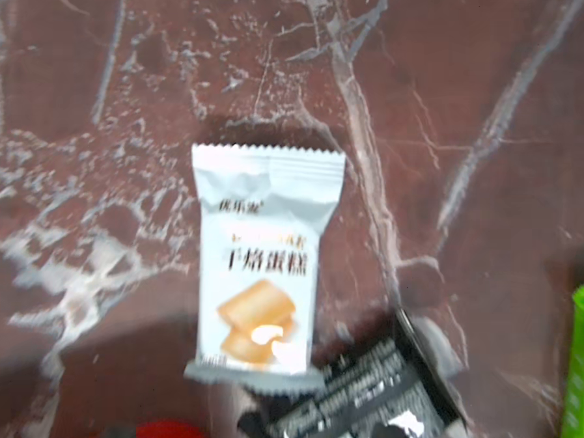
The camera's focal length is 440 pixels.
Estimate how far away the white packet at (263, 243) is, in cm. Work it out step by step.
Actual size ~ 8.7 cm
Edges: (257, 390), (268, 147)
Size in the image = sqrt((268 - 257)**2 + (390 - 147)**2) = 243 px
Distance from the camera = focal length * actual size / size in the image = 440 * 8.7 / 243 = 15.8 cm
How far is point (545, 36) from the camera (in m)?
0.159
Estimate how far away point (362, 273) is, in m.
0.178
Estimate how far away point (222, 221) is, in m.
0.162
